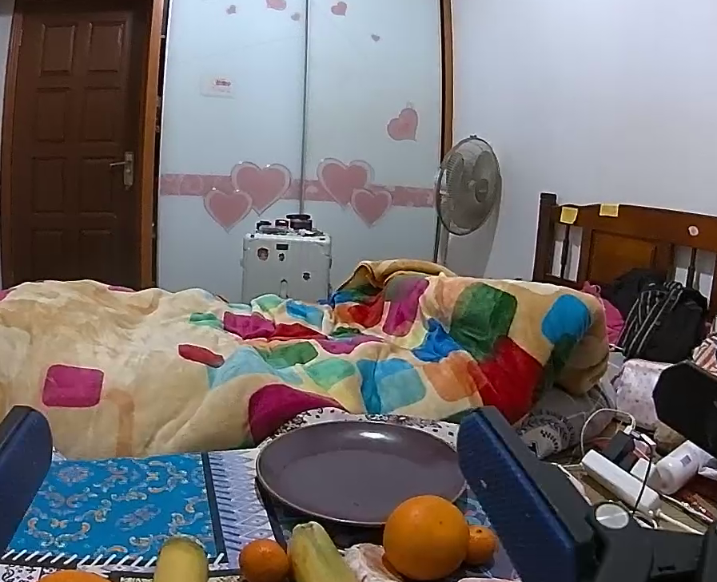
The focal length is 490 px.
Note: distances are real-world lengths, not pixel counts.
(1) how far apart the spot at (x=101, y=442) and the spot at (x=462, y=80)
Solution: approx. 8.0 feet
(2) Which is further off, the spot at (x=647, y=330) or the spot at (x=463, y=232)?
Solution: the spot at (x=463, y=232)
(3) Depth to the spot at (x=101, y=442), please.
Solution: approx. 1.9 feet
